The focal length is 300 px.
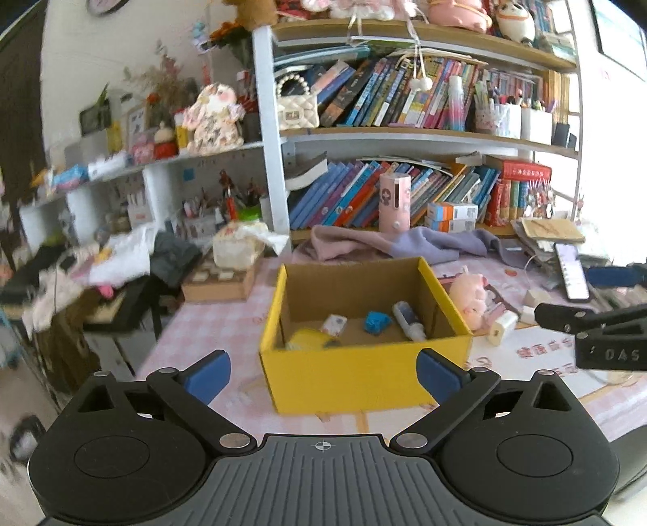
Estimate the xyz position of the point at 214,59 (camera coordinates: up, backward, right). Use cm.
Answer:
(68.1, -70.1, -34.2)

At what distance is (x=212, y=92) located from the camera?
58.3 centimetres

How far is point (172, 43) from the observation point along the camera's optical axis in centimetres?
66.1

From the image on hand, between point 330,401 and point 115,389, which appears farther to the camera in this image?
point 330,401

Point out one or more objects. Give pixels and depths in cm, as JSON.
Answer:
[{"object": "pink checked table", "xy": [210, 324], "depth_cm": 54.3}]

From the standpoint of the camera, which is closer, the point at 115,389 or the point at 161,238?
the point at 115,389

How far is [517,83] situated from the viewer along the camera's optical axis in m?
0.62

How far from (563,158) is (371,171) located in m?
0.70

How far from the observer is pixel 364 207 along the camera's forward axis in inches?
31.97

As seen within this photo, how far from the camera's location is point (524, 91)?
0.63 meters

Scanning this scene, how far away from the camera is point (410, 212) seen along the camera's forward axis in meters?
0.81

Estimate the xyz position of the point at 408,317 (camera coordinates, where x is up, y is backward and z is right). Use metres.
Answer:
(-0.062, -0.480, 0.137)

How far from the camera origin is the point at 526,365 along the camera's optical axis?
1.272 feet

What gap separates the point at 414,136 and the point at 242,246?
21.73 inches

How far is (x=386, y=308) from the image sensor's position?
1.725 feet

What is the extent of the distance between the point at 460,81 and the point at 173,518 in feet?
2.92

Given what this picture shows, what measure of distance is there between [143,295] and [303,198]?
49.2cm

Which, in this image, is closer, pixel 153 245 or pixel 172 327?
pixel 172 327
